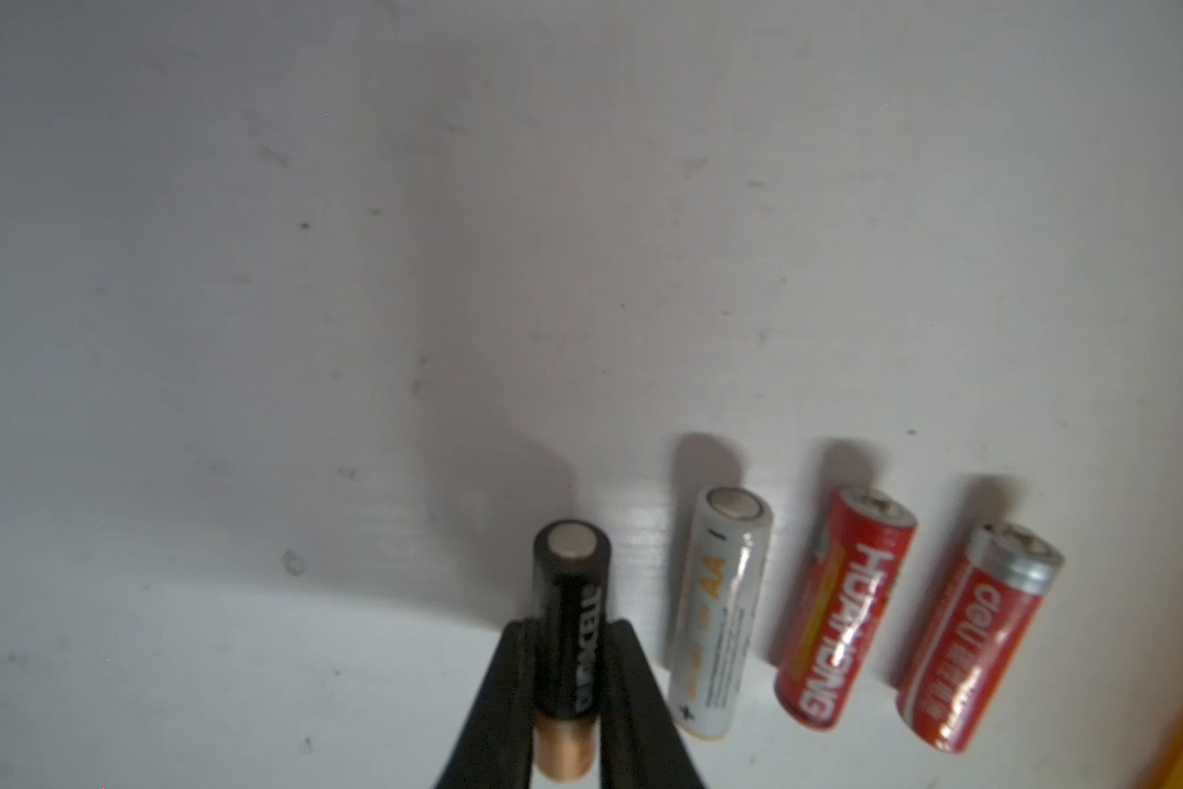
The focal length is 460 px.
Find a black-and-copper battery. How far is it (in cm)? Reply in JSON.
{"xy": [570, 547], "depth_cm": 7.9}
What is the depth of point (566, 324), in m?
0.080
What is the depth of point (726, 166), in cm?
7.4
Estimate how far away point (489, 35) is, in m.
0.067
